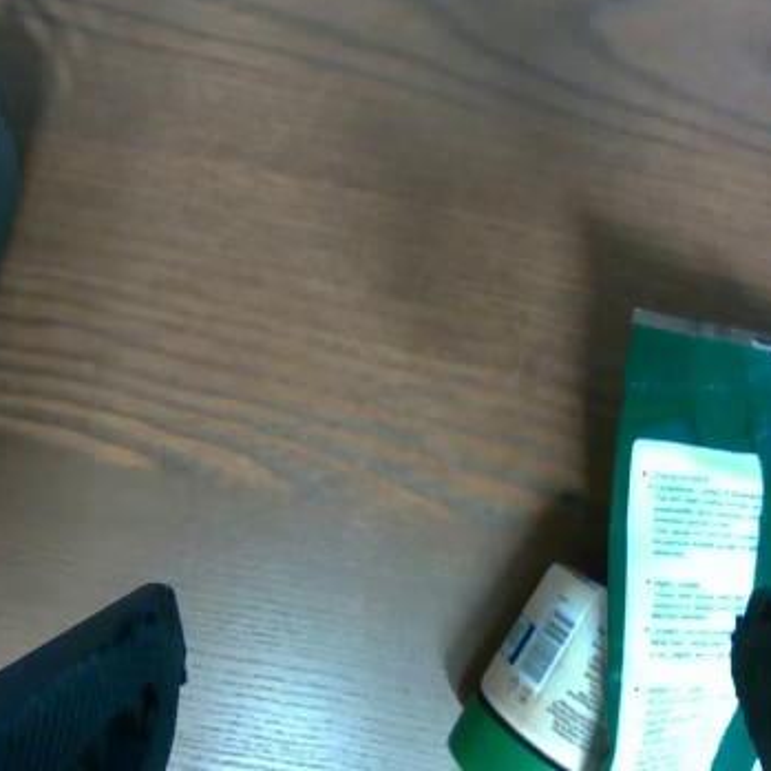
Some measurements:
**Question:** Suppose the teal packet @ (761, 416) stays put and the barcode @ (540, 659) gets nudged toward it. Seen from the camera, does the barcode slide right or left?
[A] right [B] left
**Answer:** [A]

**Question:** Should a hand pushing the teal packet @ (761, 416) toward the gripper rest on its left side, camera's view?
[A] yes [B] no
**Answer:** [B]

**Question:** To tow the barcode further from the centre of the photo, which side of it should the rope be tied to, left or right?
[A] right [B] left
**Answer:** [A]

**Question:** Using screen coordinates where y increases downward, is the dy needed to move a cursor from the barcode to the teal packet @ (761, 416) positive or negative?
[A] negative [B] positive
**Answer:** [A]

